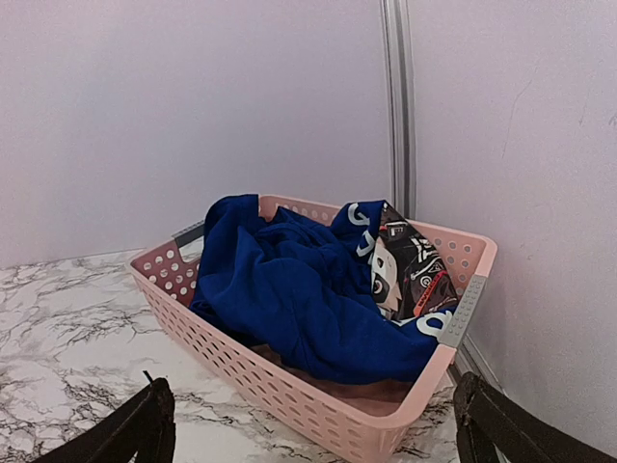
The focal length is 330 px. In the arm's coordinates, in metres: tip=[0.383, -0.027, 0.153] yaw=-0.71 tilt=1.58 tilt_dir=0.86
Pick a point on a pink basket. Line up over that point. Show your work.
Pink basket: pixel (357, 428)
Spot straight below the gripper: below the image
Offset right in the image ≈ 0.015 m
Offset up in the image ≈ 0.025 m
Image right, in the arm's axes = (cos(yaw), sin(yaw)) = (cos(-0.71), sin(-0.71)) = (0.758, -0.652)
Image up, in the arm's axes = (-sin(yaw), cos(yaw)) = (0.652, 0.758)
Move = offset right × image right + offset up × image up = 0.015 × (0.758, -0.652) + 0.025 × (0.652, 0.758) = (0.028, 0.009) m
Goal = tip + move = (0.383, -0.027) + (0.028, 0.009) = (0.411, -0.018) m
Length of the move = √(0.028² + 0.009²) = 0.029 m
Lined up to begin with (within 0.02 m)? 0.029 ≥ 0.02, so no
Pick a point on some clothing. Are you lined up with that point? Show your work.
Clothing: pixel (290, 300)
Spot straight below the gripper: below the image
Offset right in the image ≈ -0.021 m
Offset up in the image ≈ 0.132 m
Image right, in the arm's axes = (cos(yaw), sin(yaw)) = (cos(-0.71), sin(-0.71)) = (0.758, -0.652)
Image up, in the arm's axes = (-sin(yaw), cos(yaw)) = (0.652, 0.758)
Move = offset right × image right + offset up × image up = -0.021 × (0.758, -0.652) + 0.132 × (0.652, 0.758) = (0.070, 0.114) m
Goal = tip + move = (0.383, -0.027) + (0.070, 0.114) = (0.453, 0.087) m
Length of the move = √(0.070² + 0.114²) = 0.134 m
Lined up (within 0.02 m)? 0.134 ≥ 0.02, so no
